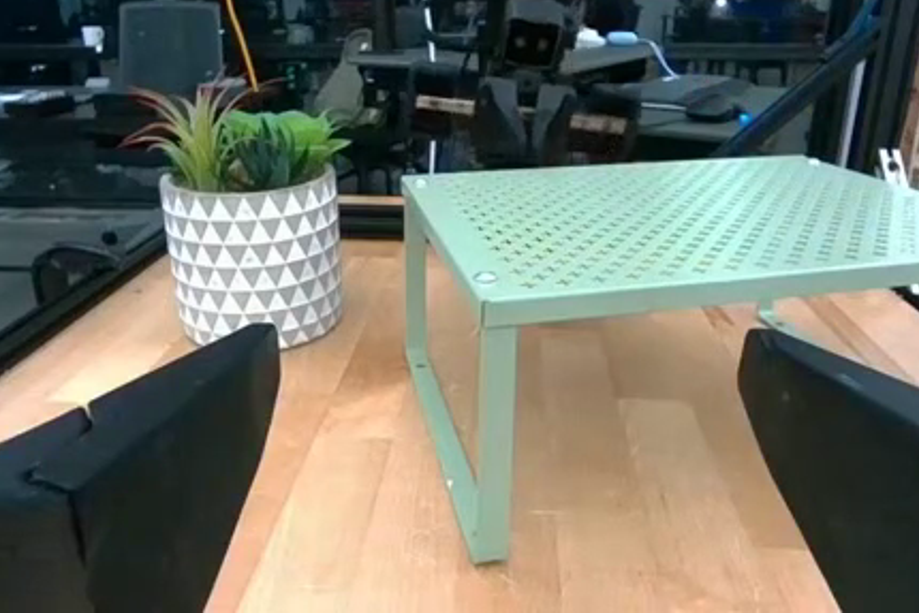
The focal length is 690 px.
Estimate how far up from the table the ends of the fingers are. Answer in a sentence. I'd estimate 20.2 cm.
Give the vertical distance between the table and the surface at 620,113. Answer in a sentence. Its height is 16.4 cm.
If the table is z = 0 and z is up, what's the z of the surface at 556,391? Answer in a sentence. It's 0.0 cm up.
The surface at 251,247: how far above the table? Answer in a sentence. It's 8.3 cm up.
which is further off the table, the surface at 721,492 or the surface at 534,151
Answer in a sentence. It's the surface at 534,151.
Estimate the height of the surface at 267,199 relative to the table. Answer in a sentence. It's 11.8 cm up.
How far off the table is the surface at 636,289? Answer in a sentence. Its height is 14.2 cm.
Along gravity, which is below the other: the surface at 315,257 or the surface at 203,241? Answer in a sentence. The surface at 315,257 is lower.
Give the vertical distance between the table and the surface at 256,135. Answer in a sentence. It's 15.6 cm up.
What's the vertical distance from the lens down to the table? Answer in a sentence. It's 25.6 cm up.
